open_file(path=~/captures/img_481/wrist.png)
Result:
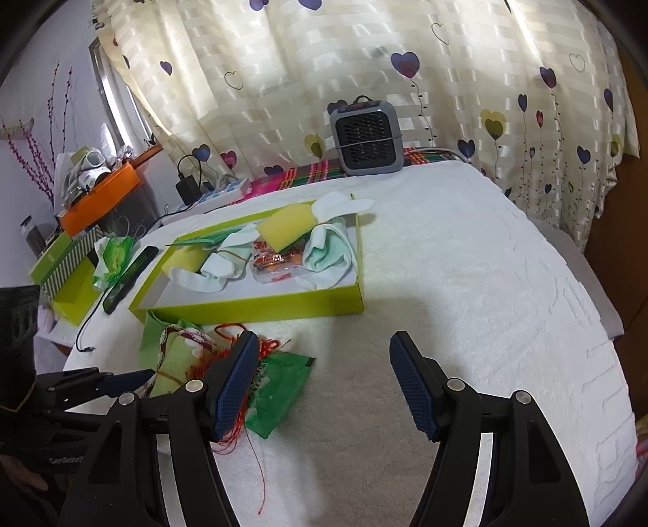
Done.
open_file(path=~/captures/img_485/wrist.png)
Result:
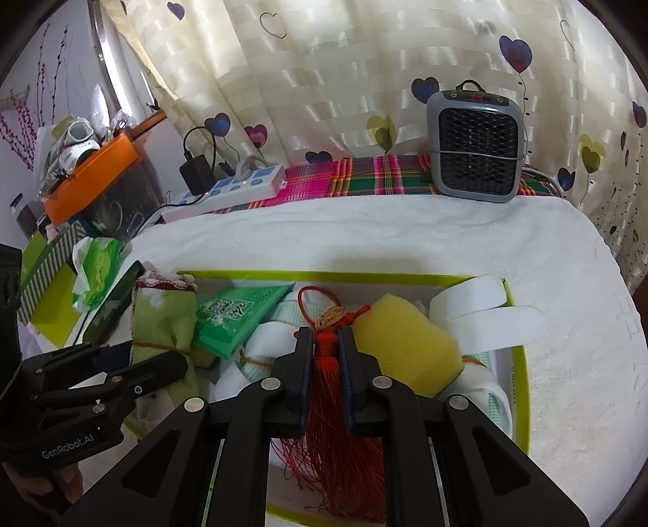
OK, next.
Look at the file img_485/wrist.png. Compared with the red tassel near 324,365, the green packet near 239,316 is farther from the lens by 4.5 centimetres.
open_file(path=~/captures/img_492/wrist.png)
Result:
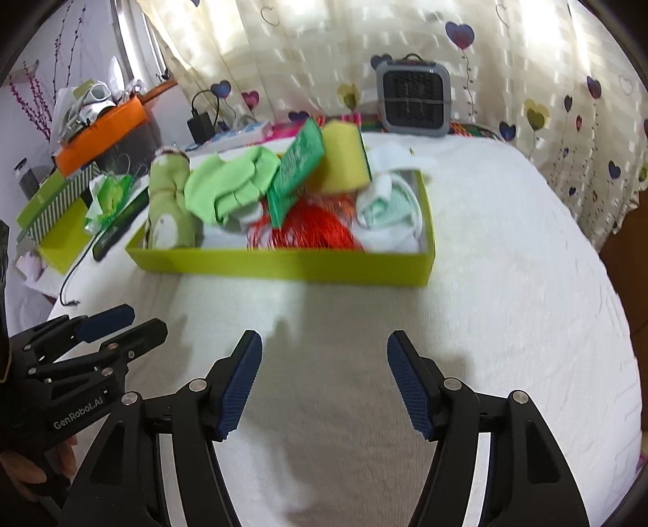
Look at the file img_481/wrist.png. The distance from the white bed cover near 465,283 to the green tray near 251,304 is 18.2 centimetres.
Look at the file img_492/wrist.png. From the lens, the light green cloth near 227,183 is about 18.6 centimetres away.
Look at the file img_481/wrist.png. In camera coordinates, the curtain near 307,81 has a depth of 41.0 centimetres.
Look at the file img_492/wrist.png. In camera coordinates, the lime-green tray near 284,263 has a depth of 16.1 centimetres.
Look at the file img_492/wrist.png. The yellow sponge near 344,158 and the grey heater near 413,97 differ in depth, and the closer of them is the yellow sponge.
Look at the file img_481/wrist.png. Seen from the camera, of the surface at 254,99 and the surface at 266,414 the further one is the surface at 254,99.
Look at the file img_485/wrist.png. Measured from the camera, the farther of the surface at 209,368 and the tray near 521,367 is the surface at 209,368.
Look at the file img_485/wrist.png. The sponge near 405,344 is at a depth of 10.5 centimetres.
